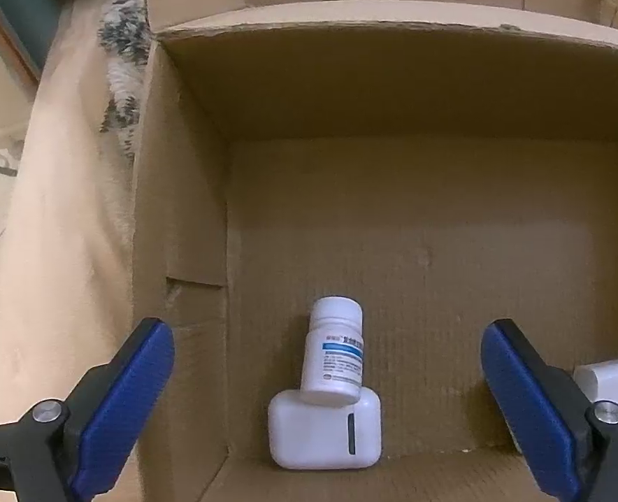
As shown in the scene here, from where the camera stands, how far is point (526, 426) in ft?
0.266

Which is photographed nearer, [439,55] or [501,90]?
[439,55]

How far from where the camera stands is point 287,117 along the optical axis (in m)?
0.202

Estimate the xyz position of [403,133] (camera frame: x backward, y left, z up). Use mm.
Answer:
(-222, -51, 63)

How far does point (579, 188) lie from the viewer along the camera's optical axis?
0.218m

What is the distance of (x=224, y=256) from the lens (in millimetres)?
223

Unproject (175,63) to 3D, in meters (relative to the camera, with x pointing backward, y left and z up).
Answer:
(-0.145, 0.051, 0.069)

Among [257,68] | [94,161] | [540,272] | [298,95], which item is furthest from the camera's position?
[94,161]

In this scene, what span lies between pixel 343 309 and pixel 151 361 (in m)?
0.114

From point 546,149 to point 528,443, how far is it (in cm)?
19.8

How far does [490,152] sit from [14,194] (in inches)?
14.25

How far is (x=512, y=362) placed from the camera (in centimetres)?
9.3

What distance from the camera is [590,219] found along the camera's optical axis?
0.216 m

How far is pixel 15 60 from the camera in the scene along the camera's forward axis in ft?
1.179

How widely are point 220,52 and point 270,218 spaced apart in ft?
0.340

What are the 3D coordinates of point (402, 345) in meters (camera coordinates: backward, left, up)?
(-0.216, -0.048, -0.050)

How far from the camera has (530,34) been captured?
12.3 centimetres

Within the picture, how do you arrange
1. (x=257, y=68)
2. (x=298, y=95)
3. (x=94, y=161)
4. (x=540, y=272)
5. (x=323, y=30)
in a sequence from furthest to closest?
1. (x=94, y=161)
2. (x=540, y=272)
3. (x=298, y=95)
4. (x=257, y=68)
5. (x=323, y=30)

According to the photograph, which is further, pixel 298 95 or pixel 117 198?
pixel 117 198

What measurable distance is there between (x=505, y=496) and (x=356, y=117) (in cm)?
19.1

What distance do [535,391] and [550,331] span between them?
0.156m

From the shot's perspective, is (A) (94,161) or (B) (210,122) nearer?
(B) (210,122)

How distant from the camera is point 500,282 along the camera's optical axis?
21.6 cm
